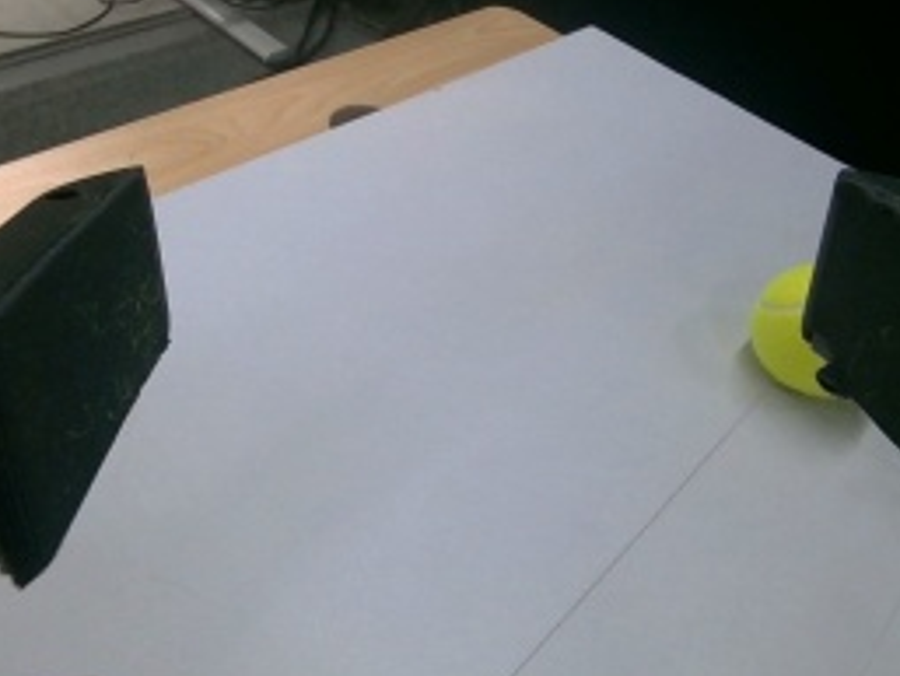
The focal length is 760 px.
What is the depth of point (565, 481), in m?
0.330
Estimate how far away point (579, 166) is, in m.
0.514
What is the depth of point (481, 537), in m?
0.305
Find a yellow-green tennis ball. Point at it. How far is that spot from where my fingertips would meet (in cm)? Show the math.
Where the fingertips would meet: pixel (470, 240), depth ≈ 10.8 cm
Yellow-green tennis ball: pixel (789, 359), depth ≈ 36.3 cm
Ahead = object depth - fingertip depth = 36.3 - 10.8 = 25.5 cm
Right of the fingertips ≈ 16.5 cm
Down from the fingertips ≈ 4.6 cm
Distance = √(ahead² + right² + down²) = √(25.5² + 16.5² + 4.6²) = 30.7 cm
